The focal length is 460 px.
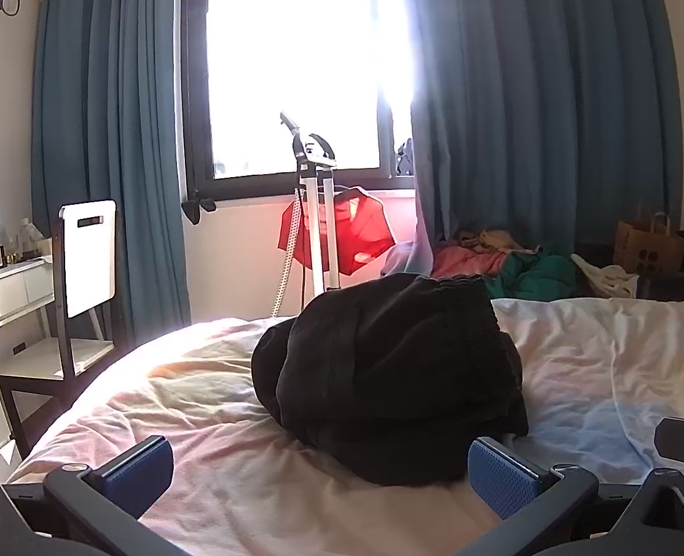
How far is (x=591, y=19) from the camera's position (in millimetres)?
1678

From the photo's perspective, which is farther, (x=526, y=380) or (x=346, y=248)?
(x=346, y=248)

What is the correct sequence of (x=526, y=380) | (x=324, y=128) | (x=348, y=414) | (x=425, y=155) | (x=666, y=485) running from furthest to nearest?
(x=324, y=128), (x=425, y=155), (x=526, y=380), (x=348, y=414), (x=666, y=485)

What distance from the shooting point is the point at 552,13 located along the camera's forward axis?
1.667 m

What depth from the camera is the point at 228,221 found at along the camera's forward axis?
1924 mm

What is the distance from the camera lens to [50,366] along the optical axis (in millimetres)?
1342

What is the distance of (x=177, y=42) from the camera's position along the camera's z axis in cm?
183.6

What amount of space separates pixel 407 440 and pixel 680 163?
2.245 meters

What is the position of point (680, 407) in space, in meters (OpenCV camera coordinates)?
(0.490, 0.167, 0.505)

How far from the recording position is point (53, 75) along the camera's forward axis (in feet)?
5.691

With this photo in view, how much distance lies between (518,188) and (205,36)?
1.596 m

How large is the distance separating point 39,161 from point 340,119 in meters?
1.455

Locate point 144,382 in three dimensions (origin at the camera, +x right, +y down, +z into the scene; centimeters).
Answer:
(-29.0, 14.8, 61.3)

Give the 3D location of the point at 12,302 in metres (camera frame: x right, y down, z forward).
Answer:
(-1.066, 0.050, 1.206)

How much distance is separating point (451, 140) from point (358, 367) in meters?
1.537

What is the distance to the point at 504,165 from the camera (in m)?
1.823

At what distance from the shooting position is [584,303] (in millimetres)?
882

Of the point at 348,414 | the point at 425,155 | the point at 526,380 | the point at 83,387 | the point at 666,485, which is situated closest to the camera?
the point at 666,485

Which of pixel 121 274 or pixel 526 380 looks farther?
pixel 121 274

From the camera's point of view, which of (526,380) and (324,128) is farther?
(324,128)

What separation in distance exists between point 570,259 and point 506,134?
0.620 meters

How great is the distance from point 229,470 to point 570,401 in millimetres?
445

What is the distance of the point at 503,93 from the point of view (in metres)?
1.765
